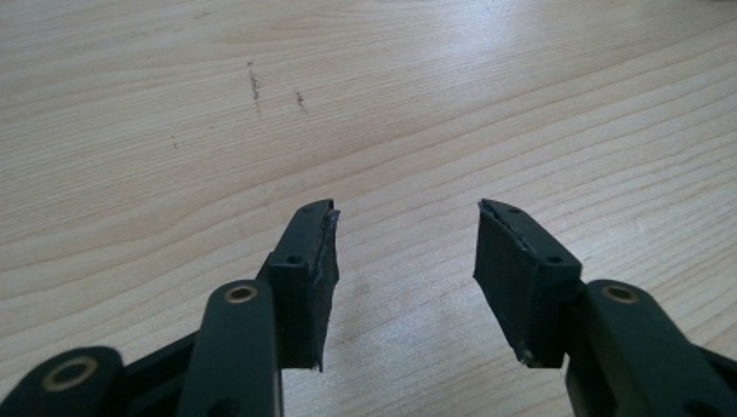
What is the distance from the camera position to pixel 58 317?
0.142 m

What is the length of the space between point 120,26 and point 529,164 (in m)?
0.249

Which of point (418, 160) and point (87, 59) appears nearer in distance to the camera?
point (418, 160)

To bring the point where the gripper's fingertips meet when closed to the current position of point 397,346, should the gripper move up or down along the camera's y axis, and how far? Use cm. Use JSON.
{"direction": "down", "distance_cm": 4.0}

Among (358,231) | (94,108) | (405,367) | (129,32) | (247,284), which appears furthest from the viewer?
(129,32)

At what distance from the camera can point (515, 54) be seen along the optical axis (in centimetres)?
19.9

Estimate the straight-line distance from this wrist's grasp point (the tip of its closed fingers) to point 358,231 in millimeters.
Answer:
42

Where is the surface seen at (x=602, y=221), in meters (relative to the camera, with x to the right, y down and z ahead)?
(0.093, 0.005, 0.150)

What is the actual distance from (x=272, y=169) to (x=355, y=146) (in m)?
0.039

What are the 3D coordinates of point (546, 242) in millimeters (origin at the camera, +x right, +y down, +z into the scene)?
(37, 7, 78)

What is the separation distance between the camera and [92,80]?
0.678ft

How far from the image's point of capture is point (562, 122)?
6.89 inches

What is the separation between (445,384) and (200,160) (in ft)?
0.463

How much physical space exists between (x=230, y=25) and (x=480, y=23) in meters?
0.146

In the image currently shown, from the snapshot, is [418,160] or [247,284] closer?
[247,284]

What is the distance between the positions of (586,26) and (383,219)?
0.163 metres

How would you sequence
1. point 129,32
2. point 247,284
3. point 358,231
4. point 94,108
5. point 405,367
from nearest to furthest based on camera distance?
1. point 247,284
2. point 405,367
3. point 358,231
4. point 94,108
5. point 129,32

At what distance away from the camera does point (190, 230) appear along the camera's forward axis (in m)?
0.158

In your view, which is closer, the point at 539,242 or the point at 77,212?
the point at 539,242

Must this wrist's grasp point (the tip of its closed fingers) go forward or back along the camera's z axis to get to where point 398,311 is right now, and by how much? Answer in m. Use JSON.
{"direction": "forward", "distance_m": 0.023}

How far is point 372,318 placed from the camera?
136 millimetres

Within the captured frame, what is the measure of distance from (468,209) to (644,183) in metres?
0.075

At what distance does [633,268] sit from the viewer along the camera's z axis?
14.0 cm

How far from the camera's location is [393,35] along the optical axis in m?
0.211

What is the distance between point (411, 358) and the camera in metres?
0.129

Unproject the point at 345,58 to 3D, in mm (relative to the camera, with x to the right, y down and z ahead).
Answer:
(-13, -82, 204)

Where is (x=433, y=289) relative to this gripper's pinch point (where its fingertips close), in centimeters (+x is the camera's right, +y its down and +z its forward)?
(1.4, 2.2, 2.7)
